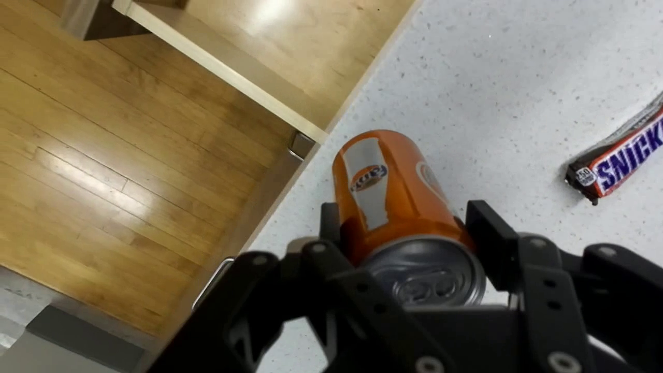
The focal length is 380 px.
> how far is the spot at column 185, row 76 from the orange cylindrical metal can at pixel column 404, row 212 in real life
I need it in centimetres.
111.9
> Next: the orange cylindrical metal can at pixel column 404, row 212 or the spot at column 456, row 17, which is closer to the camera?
orange cylindrical metal can at pixel column 404, row 212
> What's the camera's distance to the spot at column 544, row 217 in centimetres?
29.5
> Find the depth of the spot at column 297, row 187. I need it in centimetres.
28.3
